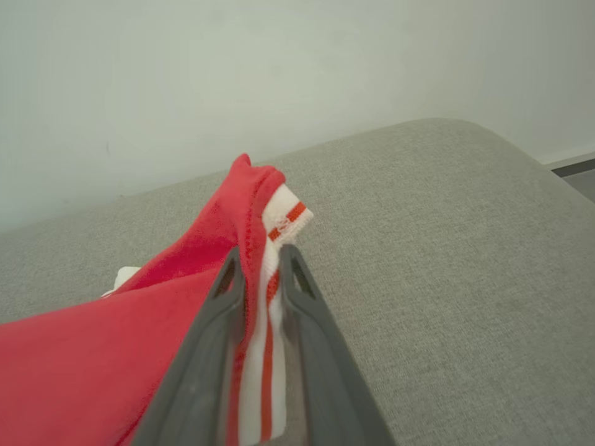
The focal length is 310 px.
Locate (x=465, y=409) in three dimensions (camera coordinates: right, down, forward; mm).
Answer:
(86, 95, 152)

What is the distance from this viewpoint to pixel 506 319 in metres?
0.182

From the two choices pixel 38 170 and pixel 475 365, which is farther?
pixel 38 170

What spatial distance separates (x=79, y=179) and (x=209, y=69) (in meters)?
0.273

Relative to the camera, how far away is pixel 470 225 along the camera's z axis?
0.235m

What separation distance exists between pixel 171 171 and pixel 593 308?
0.514m

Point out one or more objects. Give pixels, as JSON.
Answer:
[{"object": "white striped band", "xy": [276, 316]}]

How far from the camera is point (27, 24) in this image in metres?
0.340

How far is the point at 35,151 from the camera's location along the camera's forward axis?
427mm

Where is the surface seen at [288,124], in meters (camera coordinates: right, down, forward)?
(-0.015, -0.155, 0.493)

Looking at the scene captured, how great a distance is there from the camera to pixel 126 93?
412 millimetres

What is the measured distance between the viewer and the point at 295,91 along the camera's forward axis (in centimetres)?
46.5

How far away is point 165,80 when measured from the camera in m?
0.414

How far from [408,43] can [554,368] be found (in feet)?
1.461

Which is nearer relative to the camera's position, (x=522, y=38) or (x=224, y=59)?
(x=224, y=59)

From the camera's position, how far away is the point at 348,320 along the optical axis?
0.190m

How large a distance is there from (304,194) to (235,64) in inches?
9.92

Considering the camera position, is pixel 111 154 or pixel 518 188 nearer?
pixel 518 188
